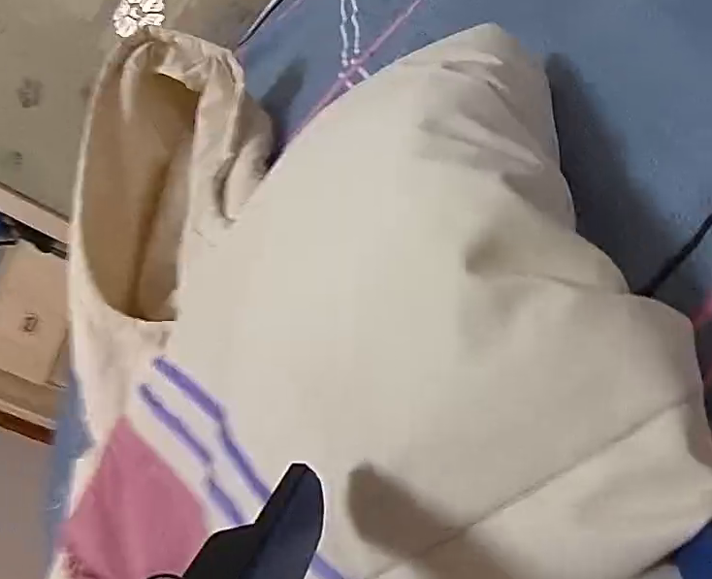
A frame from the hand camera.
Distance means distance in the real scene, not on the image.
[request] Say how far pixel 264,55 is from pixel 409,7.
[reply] About 31.3cm.
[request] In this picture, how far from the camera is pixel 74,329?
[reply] About 43.2cm.
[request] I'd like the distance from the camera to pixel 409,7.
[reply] About 41.1cm.
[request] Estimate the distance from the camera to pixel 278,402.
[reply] About 16.4cm.
